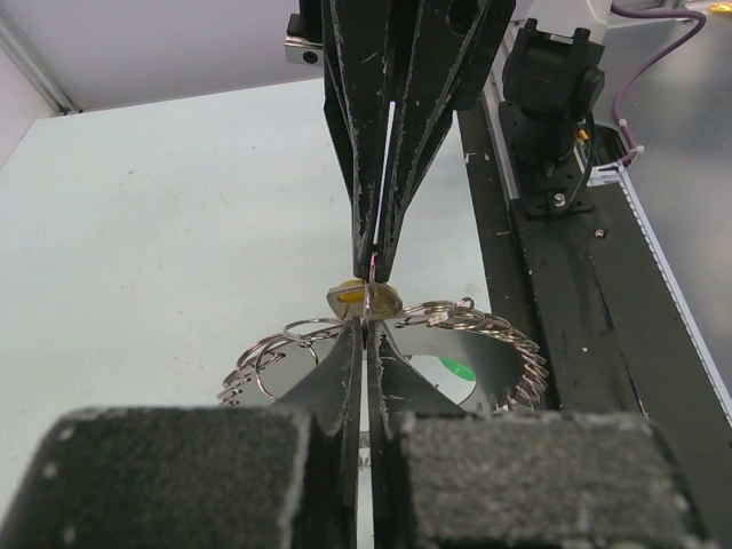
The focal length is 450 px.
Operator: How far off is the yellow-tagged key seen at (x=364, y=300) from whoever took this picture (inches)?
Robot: About 6.4 inches
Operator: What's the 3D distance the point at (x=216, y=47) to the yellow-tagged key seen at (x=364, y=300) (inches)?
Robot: About 28.5 inches
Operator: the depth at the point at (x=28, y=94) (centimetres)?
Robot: About 74.3 centimetres
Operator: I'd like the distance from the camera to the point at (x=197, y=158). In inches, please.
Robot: About 24.8 inches
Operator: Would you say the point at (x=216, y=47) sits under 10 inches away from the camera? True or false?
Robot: False
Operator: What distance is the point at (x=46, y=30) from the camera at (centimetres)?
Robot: About 70.5 centimetres
